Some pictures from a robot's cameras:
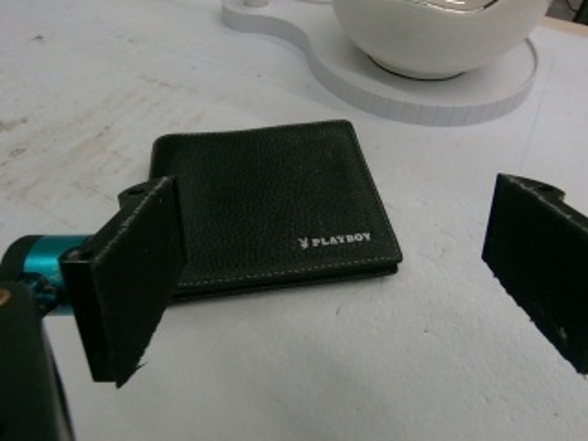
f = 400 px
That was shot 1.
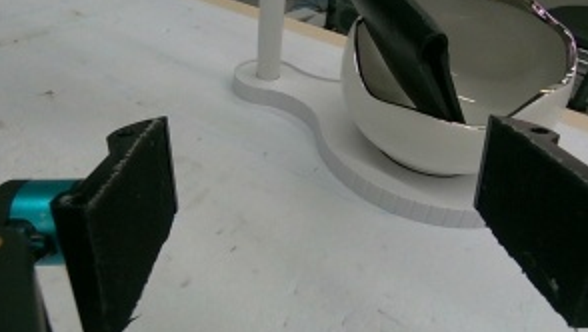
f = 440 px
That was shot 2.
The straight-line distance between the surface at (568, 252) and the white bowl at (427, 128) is 157 millimetres.
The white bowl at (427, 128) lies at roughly 234 millimetres from the camera.
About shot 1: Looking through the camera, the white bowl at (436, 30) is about 212 millimetres away.
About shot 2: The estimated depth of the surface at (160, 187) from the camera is 100 millimetres.
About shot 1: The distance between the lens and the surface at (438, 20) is 207 millimetres.
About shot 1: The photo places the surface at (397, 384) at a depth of 152 millimetres.
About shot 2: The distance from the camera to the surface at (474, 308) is 222 millimetres.
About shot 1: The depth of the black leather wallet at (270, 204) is 190 millimetres.
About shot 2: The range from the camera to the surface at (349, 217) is 266 millimetres.
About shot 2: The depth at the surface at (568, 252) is 83 millimetres.
